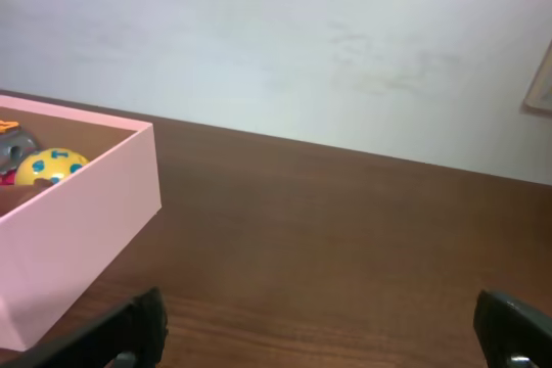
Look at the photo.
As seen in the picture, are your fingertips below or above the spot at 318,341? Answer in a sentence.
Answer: The fingertips appear above the spot at 318,341 in the picture.
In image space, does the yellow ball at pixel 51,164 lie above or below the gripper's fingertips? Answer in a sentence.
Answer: In the image, the yellow ball at pixel 51,164 is above the gripper's fingertips.
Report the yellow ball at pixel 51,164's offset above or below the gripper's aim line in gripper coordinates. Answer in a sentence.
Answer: In the gripper's own frame, the vertical correction needed to align with the yellow ball at pixel 51,164 is 41 mm down.
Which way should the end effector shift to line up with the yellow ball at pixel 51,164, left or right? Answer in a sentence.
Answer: To bring the tool in line with the yellow ball at pixel 51,164, nudge it left.
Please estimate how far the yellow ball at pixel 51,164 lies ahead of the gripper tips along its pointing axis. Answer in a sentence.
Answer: Counting only the direction the gripper points, the yellow ball at pixel 51,164 is ahead of the jaw tips by 214 mm.
